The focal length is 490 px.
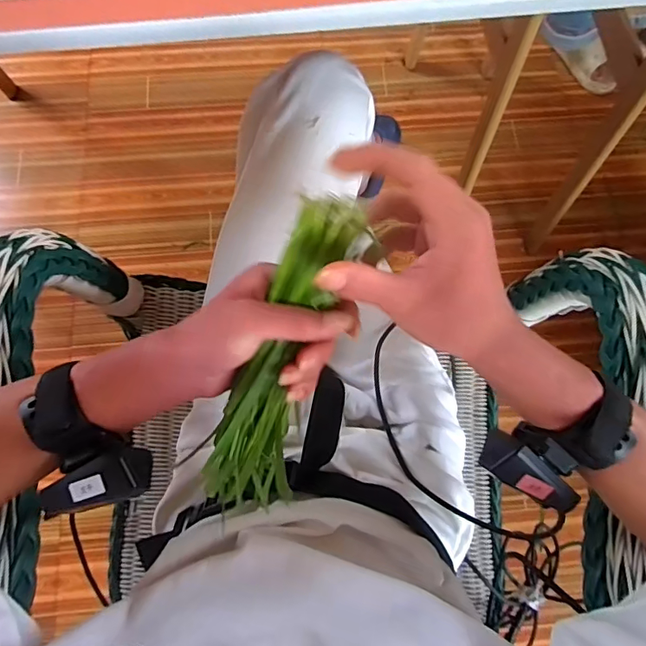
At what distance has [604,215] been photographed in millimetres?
1073

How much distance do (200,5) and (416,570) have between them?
1.645 ft

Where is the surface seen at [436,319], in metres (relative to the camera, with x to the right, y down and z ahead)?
(0.065, -0.002, 0.279)

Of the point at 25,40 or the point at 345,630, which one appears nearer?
the point at 345,630

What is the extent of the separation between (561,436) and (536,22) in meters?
0.603

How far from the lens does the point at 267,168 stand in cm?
50.2

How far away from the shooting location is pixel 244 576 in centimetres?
36.9

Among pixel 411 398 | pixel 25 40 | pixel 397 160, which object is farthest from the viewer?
pixel 411 398

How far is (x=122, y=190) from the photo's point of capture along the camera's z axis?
45.59 inches

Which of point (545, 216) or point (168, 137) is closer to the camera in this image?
point (545, 216)

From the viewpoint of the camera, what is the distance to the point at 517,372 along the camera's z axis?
30.1cm

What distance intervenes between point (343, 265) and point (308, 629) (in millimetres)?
234

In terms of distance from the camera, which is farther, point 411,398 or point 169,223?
point 169,223

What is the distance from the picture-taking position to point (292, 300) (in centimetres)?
30.2

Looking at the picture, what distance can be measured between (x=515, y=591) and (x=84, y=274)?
614 mm

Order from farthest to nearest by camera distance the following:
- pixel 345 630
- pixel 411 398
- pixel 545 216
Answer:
pixel 545 216, pixel 411 398, pixel 345 630

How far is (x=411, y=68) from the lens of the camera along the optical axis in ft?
4.151

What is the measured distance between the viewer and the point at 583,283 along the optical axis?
458mm

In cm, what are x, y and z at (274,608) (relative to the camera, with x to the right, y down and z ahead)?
(-3.4, 19.6, 33.9)

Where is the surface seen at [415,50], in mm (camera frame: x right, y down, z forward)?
(232, -685, 1237)

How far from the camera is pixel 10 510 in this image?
14.62 inches

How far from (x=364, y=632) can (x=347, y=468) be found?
0.155 meters

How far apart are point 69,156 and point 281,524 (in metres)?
1.087
